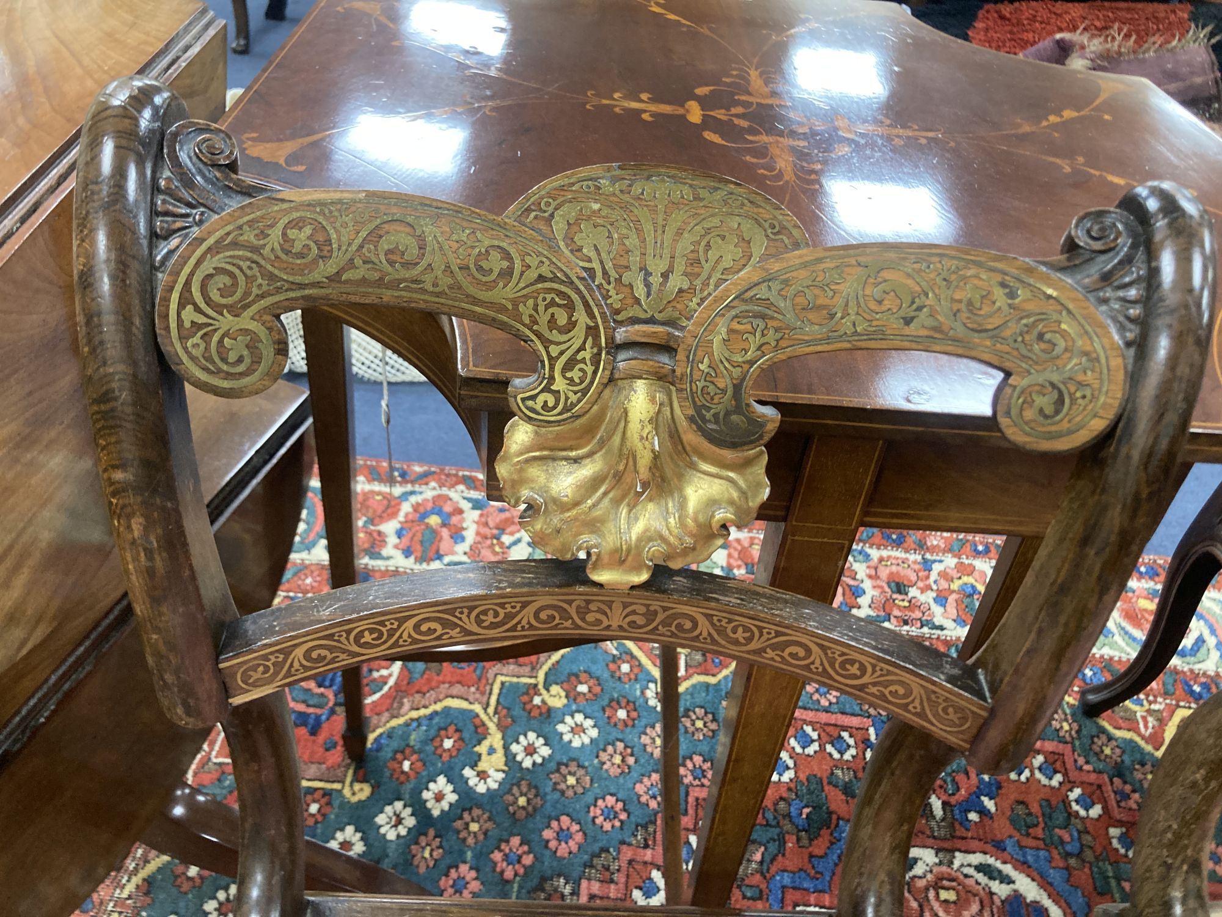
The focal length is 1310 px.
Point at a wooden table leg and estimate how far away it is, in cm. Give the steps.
Pixel: (771, 689)
Edge pixels: (701, 906), (848, 436)
Apparent span = sqrt((848 - 701)**2 + (906 - 436)**2) = 492 px
Physical span ~ 38.0 cm
Distance = focal length * physical span / apparent span = 1310 * 38.0 / 492 = 101.2 cm
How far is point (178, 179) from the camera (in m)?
0.610
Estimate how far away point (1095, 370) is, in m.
0.626
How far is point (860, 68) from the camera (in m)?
1.300
